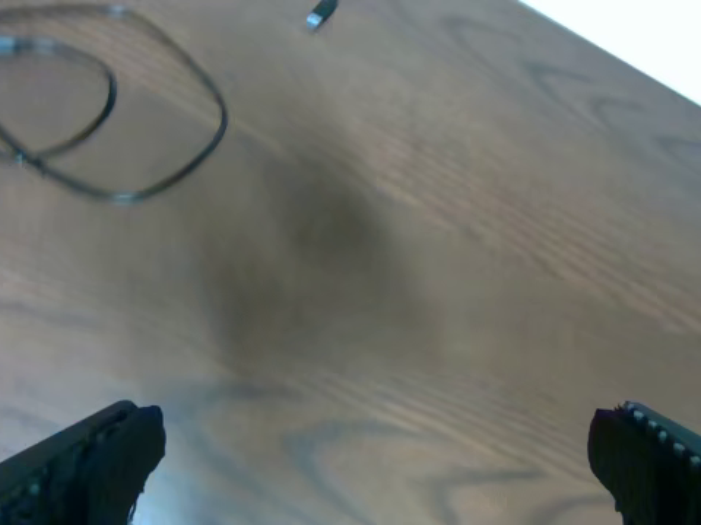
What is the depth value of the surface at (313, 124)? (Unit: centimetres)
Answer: 42.8 centimetres
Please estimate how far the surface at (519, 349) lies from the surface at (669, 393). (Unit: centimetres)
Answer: 17.6 centimetres
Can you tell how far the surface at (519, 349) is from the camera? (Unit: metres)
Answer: 0.415 metres
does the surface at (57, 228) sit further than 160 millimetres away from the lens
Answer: yes
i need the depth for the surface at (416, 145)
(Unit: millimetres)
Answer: 454 millimetres
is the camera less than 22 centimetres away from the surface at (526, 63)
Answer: no
